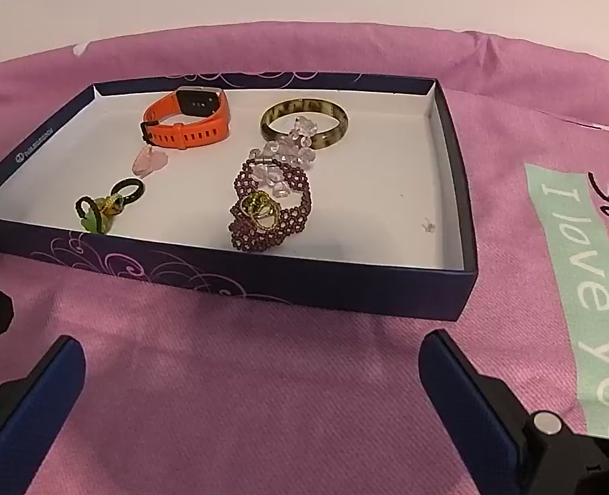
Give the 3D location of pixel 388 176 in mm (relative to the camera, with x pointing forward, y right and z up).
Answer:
(242, 52, 42)

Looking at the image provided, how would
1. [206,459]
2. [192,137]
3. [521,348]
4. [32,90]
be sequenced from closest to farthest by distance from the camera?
[206,459]
[521,348]
[192,137]
[32,90]

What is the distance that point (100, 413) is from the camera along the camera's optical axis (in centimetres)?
14.3

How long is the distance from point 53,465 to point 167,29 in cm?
41.1

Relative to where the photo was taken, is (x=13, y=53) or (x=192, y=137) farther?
(x=13, y=53)

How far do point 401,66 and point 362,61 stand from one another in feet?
0.119

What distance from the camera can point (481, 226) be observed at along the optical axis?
20.9cm

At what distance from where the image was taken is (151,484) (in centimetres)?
12.4

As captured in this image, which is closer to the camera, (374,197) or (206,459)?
(206,459)

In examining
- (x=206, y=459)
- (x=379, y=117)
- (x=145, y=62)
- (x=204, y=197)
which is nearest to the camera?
(x=206, y=459)

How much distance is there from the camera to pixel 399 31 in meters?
0.334

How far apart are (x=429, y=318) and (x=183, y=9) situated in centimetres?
37.9

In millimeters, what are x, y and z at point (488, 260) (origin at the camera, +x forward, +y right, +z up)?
(193, 93, -7)

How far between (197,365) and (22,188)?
20.8 centimetres

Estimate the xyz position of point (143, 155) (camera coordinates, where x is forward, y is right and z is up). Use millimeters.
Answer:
(252, -106, 60)

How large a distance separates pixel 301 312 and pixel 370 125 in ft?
0.541

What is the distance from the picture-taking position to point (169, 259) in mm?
173

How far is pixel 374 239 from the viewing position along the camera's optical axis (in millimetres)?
207

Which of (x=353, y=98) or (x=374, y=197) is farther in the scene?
(x=353, y=98)

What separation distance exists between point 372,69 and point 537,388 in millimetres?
304

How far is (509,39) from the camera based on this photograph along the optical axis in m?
0.317

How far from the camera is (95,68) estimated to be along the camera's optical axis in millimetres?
393

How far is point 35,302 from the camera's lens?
0.182 m
